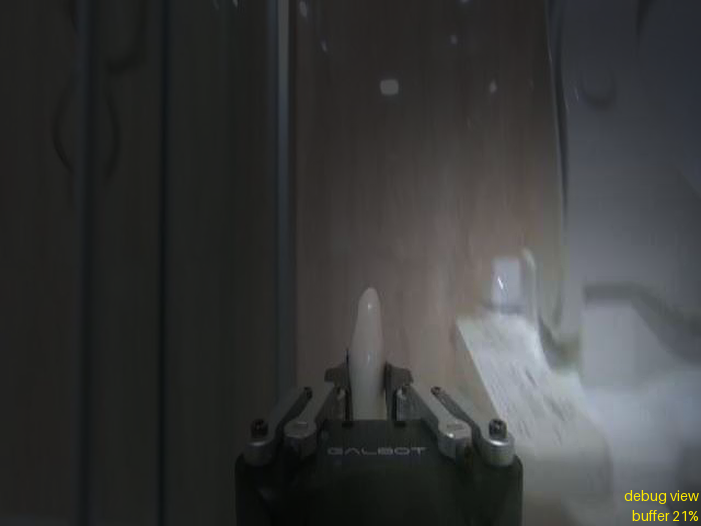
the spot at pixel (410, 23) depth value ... 73.8 centimeters
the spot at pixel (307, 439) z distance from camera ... 12.8 centimeters
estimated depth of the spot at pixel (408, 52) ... 73.8 centimeters
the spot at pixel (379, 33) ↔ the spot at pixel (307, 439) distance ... 75.2 centimeters
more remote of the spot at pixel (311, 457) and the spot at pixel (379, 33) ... The spot at pixel (379, 33)
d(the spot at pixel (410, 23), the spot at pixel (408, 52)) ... 4.6 centimeters
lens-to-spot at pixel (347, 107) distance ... 75.2 centimeters
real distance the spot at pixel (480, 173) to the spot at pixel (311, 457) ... 66.4 centimeters
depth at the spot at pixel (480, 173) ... 70.3 centimeters
